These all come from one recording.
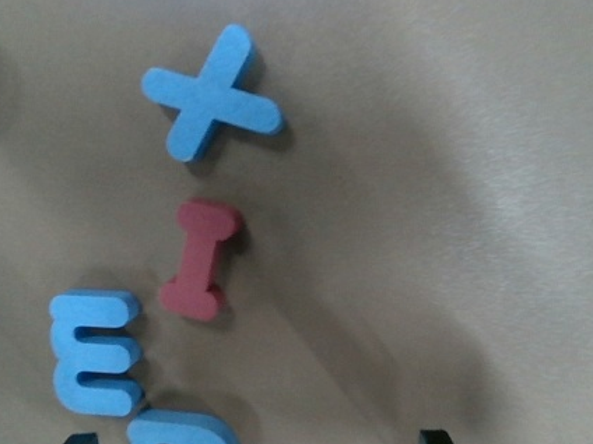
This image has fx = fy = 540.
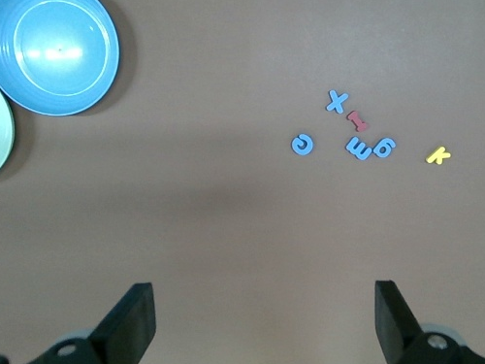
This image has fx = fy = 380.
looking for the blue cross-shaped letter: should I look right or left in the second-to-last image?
Left.

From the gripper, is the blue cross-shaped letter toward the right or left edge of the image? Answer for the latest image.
Right.

